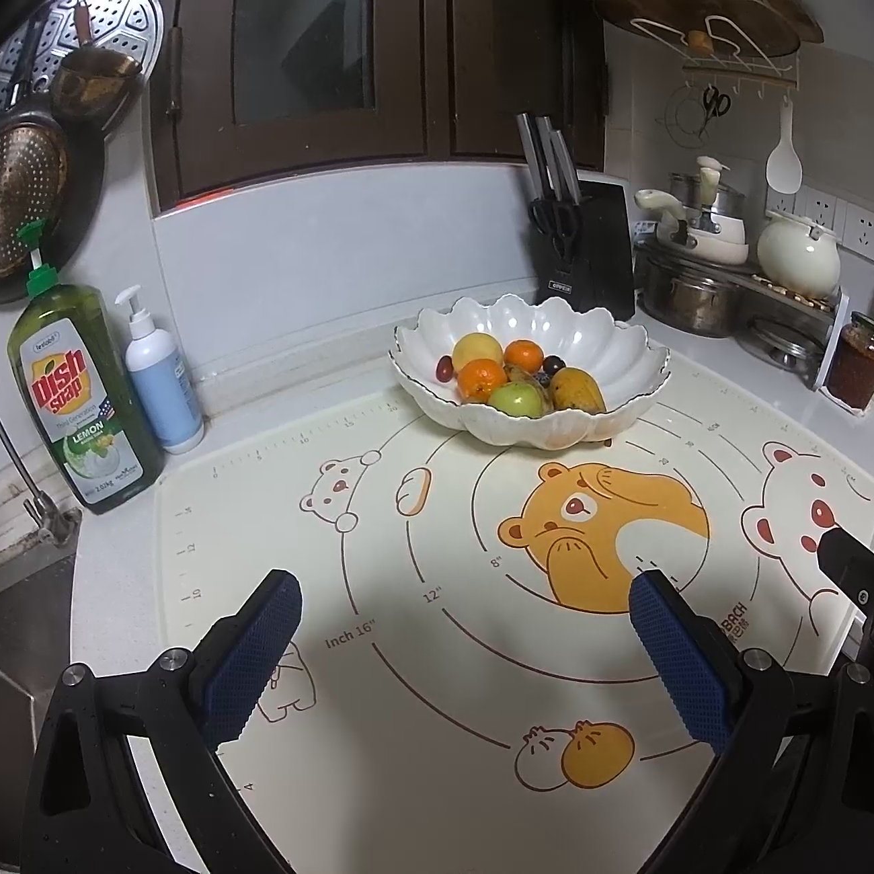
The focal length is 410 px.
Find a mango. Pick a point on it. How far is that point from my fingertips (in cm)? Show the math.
Where the fingertips would meet: pixel (464, 564), depth ≈ 13.1 cm
Mango: pixel (577, 388), depth ≈ 37.7 cm
Forward = object depth − fingertip depth = 37.7 − 13.1 = 24.6 cm
Right of the fingertips ≈ 10.6 cm
Down from the fingertips ≈ -9.9 cm
Straight-line distance = √(forward² + right² + down²) = √(24.6² + 10.6² + (-9.9)²) = 28.6 cm
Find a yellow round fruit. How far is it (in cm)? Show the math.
Position in the image: (477, 350)
Edge pixels: (451, 356), (500, 345)
Size in the image = √((500 − 451)² + (356 − 345)²) = 50 px
Physical size ≈ 5.3 cm
Depth = focal length × physical size / size in the image = 410 × 5.3 / 50 = 43.5 cm
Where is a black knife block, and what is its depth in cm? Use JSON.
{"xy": [582, 255], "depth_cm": 50.9}
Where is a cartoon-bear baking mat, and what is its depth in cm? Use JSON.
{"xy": [457, 673], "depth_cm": 21.5}
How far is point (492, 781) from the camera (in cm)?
16.4
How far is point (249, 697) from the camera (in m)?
0.07
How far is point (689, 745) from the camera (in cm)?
16.5
